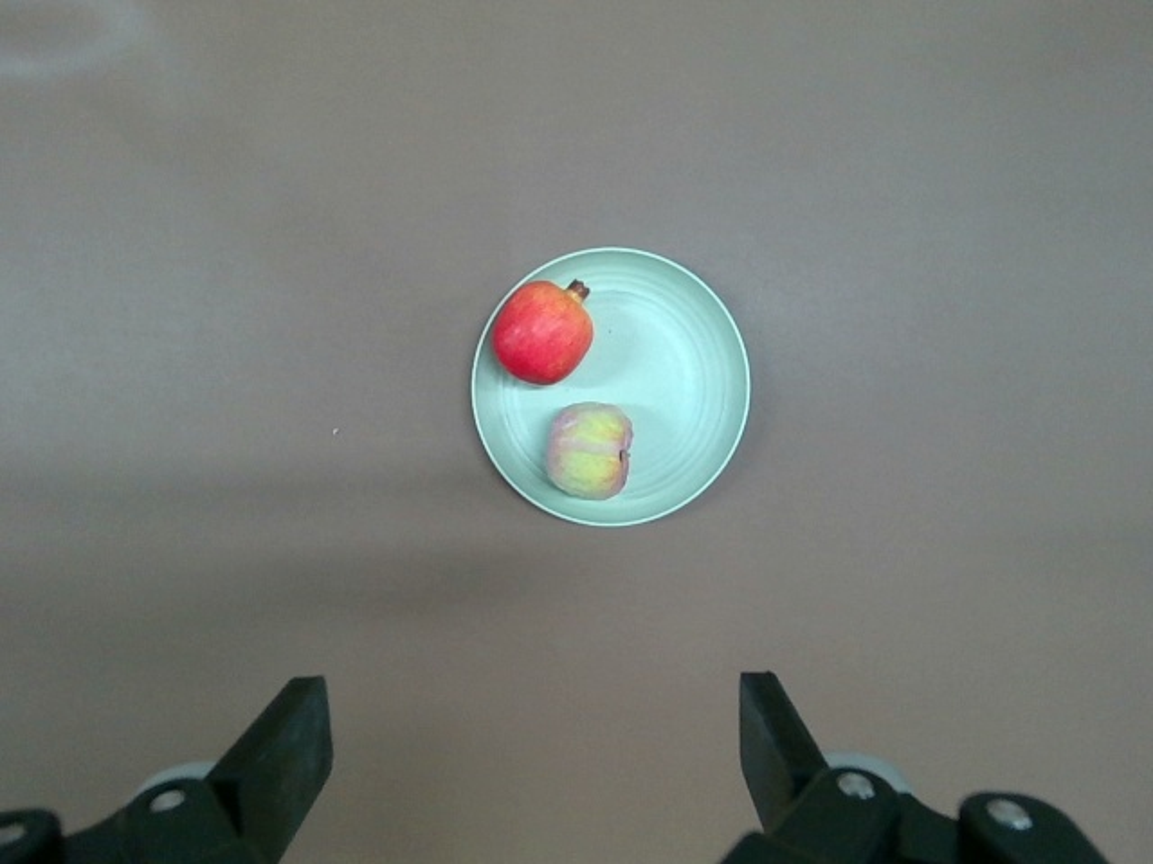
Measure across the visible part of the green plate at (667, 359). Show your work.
Real size ≈ 22.7 cm
Opposite edges: (610, 249), (610, 526)
Size in the image = 526 − 249 = 277 px
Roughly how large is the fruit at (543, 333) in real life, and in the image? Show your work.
Real size ≈ 7.7 cm
Opposite edges: (543, 281), (543, 384)
Size in the image = 384 − 281 = 103 px
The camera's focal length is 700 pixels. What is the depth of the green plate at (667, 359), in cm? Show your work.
Distance from the camera = focal length × real size ÷ size in the image = 700 × 22.7 ÷ 277 = 57.4 cm
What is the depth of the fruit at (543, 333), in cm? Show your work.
Distance from the camera = focal length × real size ÷ size in the image = 700 × 7.7 ÷ 103 = 52.3 cm
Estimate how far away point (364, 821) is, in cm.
61.8
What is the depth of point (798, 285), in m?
0.58
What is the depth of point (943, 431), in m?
0.58
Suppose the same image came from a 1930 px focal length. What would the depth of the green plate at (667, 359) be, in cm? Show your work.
Distance from the camera = focal length × real size ÷ size in the image = 1930 × 22.7 ÷ 277 = 158.2 cm
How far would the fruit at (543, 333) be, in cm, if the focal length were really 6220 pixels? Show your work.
Distance from the camera = focal length × real size ÷ size in the image = 6220 × 7.7 ÷ 103 = 465.0 cm
